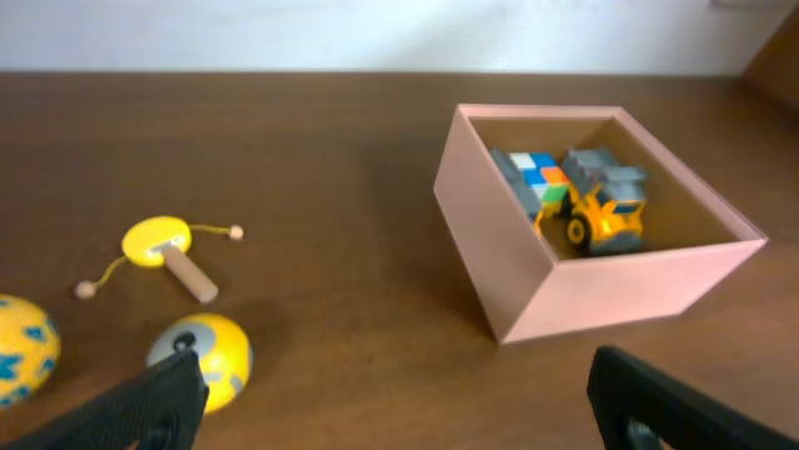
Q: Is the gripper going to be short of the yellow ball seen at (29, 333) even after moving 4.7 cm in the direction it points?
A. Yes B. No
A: A
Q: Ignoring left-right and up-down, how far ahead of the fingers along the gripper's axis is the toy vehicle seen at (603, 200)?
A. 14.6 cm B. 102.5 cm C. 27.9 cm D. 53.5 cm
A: C
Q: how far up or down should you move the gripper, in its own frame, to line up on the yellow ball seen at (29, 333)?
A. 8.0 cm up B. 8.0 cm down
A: B
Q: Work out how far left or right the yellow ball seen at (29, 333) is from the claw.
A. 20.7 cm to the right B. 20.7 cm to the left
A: B
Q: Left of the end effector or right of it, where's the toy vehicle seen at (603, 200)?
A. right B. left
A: A
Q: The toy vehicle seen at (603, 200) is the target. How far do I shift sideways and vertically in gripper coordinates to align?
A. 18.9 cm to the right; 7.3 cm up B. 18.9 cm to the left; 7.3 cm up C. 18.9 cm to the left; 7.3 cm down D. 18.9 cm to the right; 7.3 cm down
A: D
